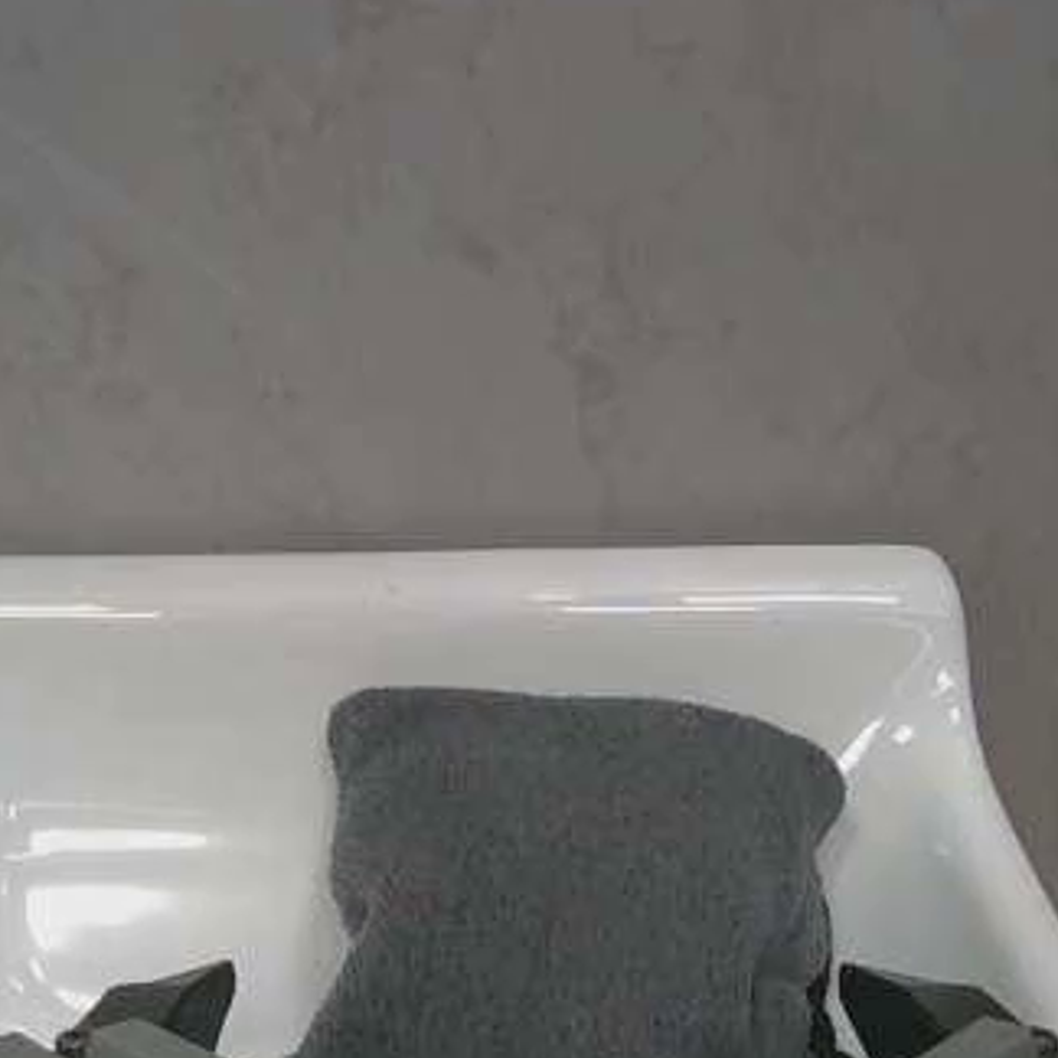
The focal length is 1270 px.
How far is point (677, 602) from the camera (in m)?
0.273
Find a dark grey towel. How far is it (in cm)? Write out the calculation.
Pixel: (576, 883)
Opposite edges: (334, 889), (823, 914)
Apparent size = √((823 - 334)² + (914 - 889)²) = 490 px
Real size ≈ 9.1 cm
Depth = focal length · real size / apparent size = 1270 · 9.1 / 490 = 23.6 cm
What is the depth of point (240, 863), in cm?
27.2
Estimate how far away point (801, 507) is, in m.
0.288
